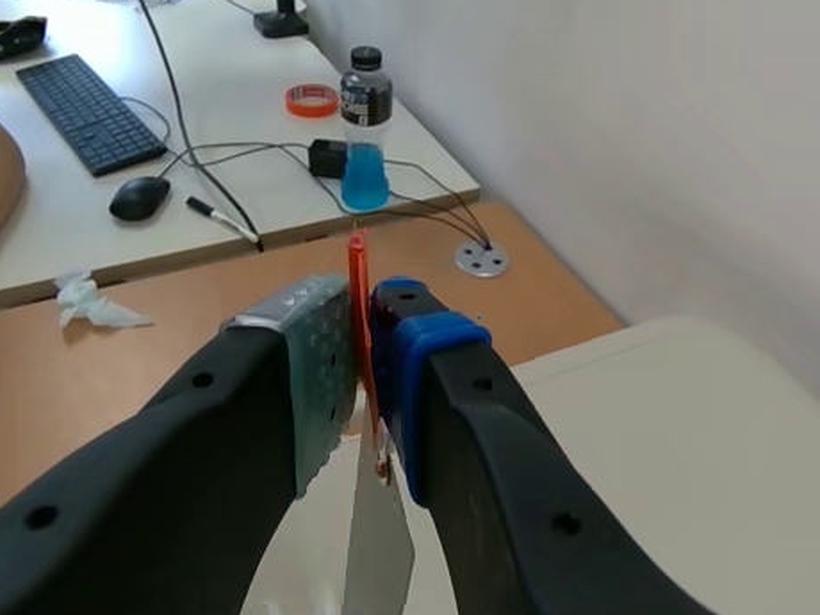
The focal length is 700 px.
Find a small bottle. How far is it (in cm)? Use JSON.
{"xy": [368, 90], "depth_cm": 88.8}
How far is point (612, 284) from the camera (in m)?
0.878
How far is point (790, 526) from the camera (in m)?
0.412
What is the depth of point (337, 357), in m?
0.121
